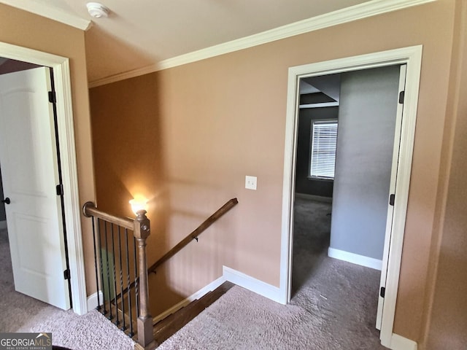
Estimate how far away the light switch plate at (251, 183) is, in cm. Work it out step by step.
Opposite edges: (250, 175), (250, 189)
True span ≈ 13.8 cm
Span in pixels = 189 − 175 = 14 px
Focal length ≈ 240 px
Distance from the camera = focal length × true span / span in pixels = 240 × 13.8 / 14 = 236.6 cm
